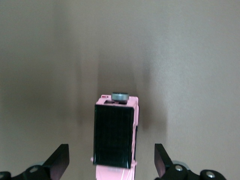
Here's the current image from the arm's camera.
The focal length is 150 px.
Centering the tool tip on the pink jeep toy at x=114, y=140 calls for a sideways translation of 4 mm to the right.
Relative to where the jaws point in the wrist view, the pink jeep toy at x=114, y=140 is 16 mm up.
